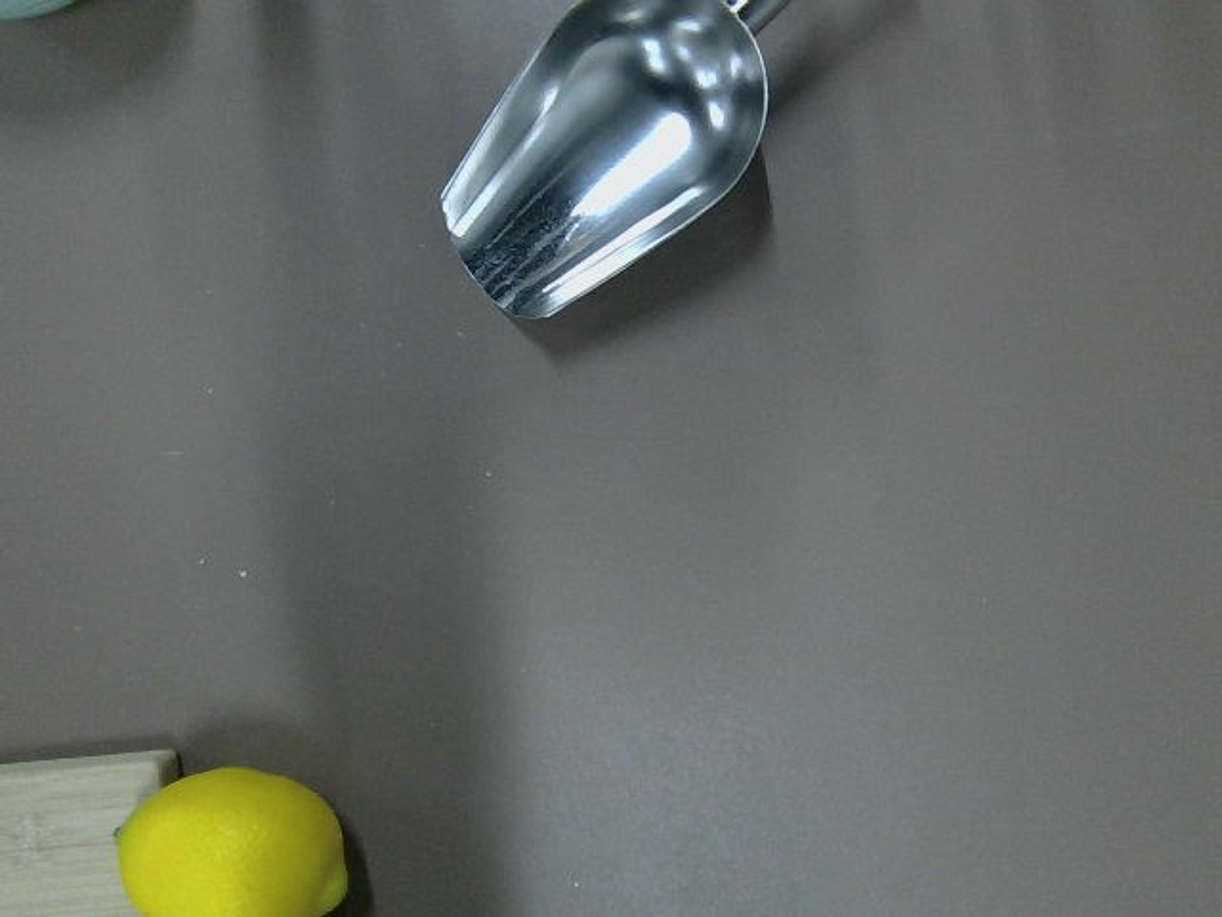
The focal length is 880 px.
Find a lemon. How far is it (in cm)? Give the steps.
Position in the image: (235, 841)
Edge pixels: (119, 842), (340, 842)
Size in pixels = 340 - 119 = 221 px
Real size ≈ 8.3 cm
Depth = focal length * real size / size in pixels = 880 * 8.3 / 221 = 33.0 cm
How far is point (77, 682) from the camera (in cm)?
39.9
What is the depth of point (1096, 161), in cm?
37.6
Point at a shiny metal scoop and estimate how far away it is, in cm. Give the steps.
Position in the image: (625, 128)
Edge pixels: (528, 63), (709, 206)
Size in pixels = sqrt((709 - 528)^2 + (206 - 63)^2) = 231 px
Real size ≈ 9.4 cm
Depth = focal length * real size / size in pixels = 880 * 9.4 / 231 = 35.8 cm
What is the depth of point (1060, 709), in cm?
37.3
